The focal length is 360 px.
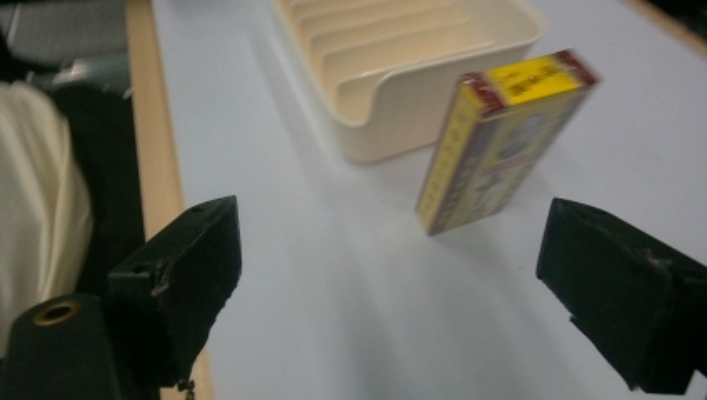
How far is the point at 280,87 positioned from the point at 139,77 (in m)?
0.145

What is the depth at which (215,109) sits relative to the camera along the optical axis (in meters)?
0.315

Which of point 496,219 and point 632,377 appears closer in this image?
point 632,377

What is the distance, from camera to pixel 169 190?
279 millimetres

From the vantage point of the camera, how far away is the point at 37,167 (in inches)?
11.02

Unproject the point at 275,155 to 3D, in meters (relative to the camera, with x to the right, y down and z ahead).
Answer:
(-0.061, -0.035, 0.289)

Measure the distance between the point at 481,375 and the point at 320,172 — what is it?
173 millimetres

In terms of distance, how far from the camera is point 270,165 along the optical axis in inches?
11.15

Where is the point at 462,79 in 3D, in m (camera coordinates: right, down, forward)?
(0.048, -0.052, 0.157)

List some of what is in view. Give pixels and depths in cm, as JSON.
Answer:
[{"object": "box", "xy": [501, 139], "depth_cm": 17.0}]

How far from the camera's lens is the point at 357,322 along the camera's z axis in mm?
220

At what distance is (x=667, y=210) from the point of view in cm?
26.6

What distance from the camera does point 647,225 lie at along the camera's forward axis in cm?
25.9

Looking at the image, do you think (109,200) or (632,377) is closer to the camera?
(632,377)

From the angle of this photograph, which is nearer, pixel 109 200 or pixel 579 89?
pixel 579 89

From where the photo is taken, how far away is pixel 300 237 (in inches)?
9.88

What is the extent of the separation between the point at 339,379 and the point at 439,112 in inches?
7.14
